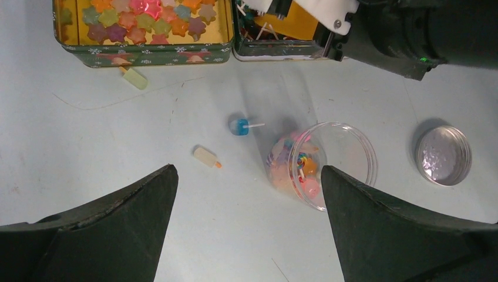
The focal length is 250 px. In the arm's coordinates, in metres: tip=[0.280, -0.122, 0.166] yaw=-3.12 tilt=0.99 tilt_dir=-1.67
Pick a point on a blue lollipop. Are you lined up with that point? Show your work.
Blue lollipop: at (239, 126)
Going straight down, the gripper lands at: (224, 169)
Offset right in the image ~ 0.016 m
Offset up in the image ~ 0.052 m
Image right, in the arm's axes = (cos(yaw), sin(yaw)) = (cos(-3.12), sin(-3.12)) = (-1.000, -0.022)
Image up, in the arm's axes = (-sin(yaw), cos(yaw)) = (0.022, -1.000)
Move = offset right * image right + offset up * image up = 0.016 * (-1.000, -0.022) + 0.052 * (0.022, -1.000) = (-0.015, -0.052) m
Goal = tip + move = (0.280, -0.122) + (-0.015, -0.052) = (0.265, -0.174) m
Length of the move = sqrt((-0.015)**2 + (-0.052)**2) = 0.054 m
Lined up (within 0.02 m)? 0.054 >= 0.02, so no
